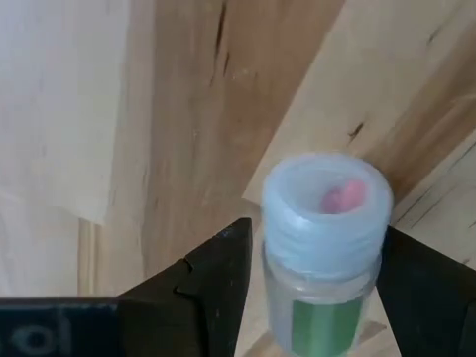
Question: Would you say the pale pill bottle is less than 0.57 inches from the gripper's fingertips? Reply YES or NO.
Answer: NO

